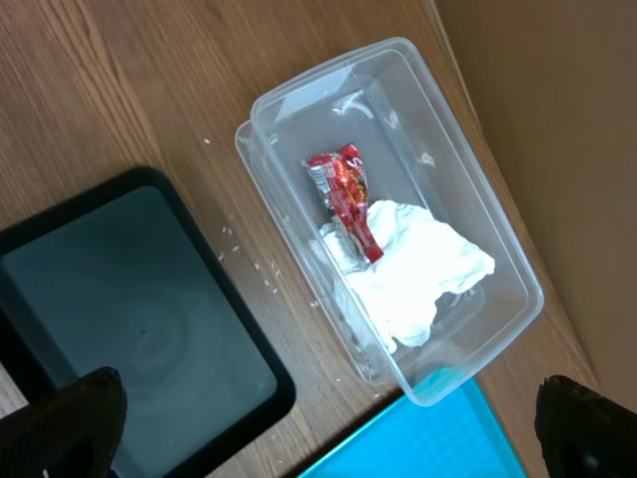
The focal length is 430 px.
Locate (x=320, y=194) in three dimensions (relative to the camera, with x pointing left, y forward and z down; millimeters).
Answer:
(-3, 468, -48)

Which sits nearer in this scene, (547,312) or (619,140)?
(619,140)

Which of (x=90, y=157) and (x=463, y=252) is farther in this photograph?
(x=463, y=252)

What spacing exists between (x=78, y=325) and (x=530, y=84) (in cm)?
54.0

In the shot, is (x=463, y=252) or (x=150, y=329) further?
(x=463, y=252)

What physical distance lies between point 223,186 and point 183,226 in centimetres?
5.8

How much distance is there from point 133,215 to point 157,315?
0.324 ft

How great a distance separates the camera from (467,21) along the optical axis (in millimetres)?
534

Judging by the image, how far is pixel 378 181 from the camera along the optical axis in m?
0.51

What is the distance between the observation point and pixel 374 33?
53.1cm

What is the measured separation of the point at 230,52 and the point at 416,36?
24.3cm

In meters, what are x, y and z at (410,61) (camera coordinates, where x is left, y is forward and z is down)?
(-0.093, 0.428, -0.177)

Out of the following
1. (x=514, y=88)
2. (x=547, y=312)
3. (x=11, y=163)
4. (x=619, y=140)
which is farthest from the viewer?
(x=547, y=312)

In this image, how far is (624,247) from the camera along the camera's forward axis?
46.7 centimetres

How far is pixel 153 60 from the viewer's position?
445 millimetres

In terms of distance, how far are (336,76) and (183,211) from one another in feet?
0.66

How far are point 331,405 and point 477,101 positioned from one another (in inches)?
16.97

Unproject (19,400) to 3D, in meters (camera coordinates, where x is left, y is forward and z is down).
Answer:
(0.260, 0.380, 0.140)

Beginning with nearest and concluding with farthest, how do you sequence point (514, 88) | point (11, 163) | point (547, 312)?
point (11, 163) < point (514, 88) < point (547, 312)

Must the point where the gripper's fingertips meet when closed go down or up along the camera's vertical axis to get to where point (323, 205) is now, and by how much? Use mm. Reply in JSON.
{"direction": "up", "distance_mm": 71}

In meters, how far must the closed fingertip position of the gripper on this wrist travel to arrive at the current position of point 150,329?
0.36

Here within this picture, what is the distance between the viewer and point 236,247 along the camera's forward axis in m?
0.45

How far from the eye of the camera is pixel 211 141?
456 mm

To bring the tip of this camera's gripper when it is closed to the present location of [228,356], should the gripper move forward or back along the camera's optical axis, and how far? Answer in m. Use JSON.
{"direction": "forward", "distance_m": 0.342}

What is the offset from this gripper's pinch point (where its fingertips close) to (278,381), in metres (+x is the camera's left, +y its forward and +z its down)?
(0.044, 0.354, 0.114)

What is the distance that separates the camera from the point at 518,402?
547 millimetres

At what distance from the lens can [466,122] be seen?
1.863ft
